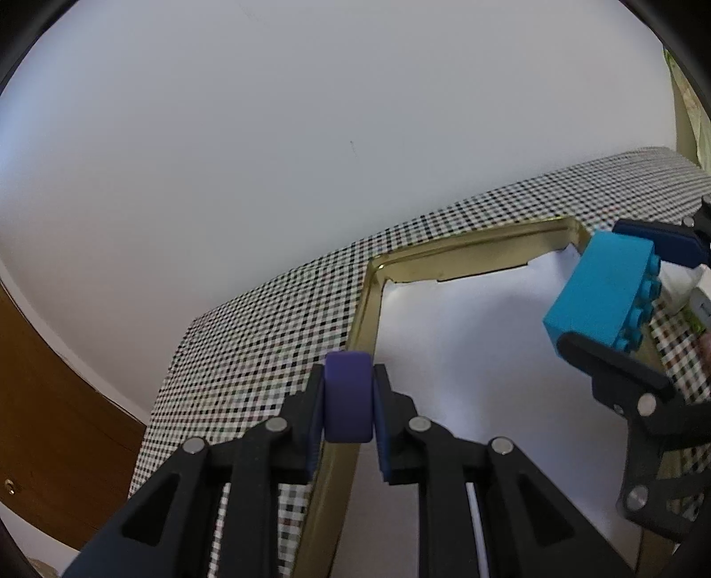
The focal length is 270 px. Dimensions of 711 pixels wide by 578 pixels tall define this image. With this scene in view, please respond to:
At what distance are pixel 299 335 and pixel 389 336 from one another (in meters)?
0.118

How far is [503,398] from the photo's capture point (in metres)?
0.153

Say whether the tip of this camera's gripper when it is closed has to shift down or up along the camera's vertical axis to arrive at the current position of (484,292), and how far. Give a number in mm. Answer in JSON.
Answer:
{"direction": "up", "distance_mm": 46}

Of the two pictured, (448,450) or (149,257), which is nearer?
(448,450)

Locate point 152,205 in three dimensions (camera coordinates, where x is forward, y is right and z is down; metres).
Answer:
(0.348, -0.335, -0.169)

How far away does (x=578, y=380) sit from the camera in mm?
129

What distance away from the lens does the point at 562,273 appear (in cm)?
17.9

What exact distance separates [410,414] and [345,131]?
34.2 centimetres

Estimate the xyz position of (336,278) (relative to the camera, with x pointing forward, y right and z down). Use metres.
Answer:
(0.357, -0.019, -0.035)

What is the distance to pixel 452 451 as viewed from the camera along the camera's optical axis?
0.064 m

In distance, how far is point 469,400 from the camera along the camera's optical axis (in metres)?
0.165

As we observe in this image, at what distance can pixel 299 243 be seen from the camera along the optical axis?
1.370ft

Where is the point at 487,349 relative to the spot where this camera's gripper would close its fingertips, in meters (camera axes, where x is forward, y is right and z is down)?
(0.052, 0.101, -0.002)

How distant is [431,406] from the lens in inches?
6.89

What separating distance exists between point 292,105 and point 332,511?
16.08 inches

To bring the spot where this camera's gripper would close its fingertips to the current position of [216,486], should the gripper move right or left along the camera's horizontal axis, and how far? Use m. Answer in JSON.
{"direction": "left", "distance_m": 0.040}

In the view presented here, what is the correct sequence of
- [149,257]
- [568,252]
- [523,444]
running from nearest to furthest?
[523,444] → [568,252] → [149,257]

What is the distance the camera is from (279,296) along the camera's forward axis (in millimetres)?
397

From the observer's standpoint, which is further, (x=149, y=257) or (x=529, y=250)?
(x=149, y=257)

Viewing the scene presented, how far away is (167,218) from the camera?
1.208ft

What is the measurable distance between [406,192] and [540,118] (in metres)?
0.254

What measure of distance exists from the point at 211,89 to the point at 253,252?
0.896ft

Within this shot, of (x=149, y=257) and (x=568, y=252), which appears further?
(x=149, y=257)

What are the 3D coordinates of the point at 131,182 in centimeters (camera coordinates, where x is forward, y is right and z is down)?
(31.4, -36.9, -20.7)

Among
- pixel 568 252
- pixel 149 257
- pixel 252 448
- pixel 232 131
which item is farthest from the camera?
pixel 149 257

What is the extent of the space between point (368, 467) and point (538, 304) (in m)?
0.176

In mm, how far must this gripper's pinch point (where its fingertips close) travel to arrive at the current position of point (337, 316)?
171
